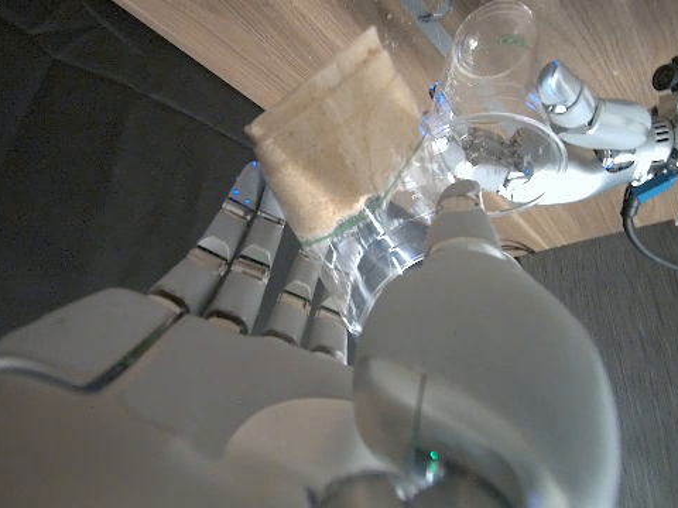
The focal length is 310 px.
Depth of the surface at (144, 112) from the viewer in mm? Just the number.
=> 428
camera to the surface at (595, 188) distance pls
Measure in mm. Just the number.
=> 276
Estimate how far from the lens the surface at (246, 91) is. Measure in mm. Just the number.
=> 521
